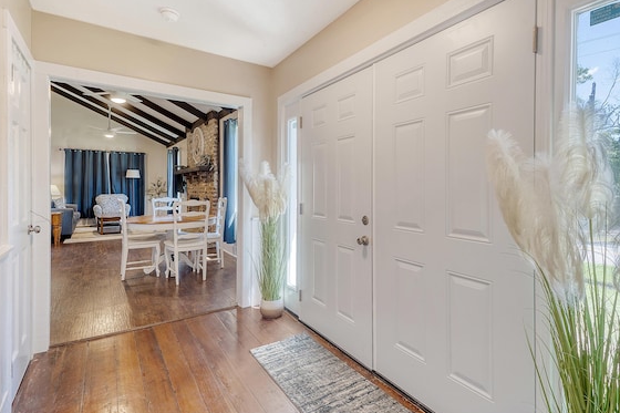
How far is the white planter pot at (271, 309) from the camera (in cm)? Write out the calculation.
Endpoints: (259, 309), (284, 309)
True span ~ 21.9 cm
Apparent span = 284 - 259 = 25 px
Focal length ~ 310 px
Distance = focal length * true span / apparent span = 310 * 21.9 / 25 = 271.6 cm
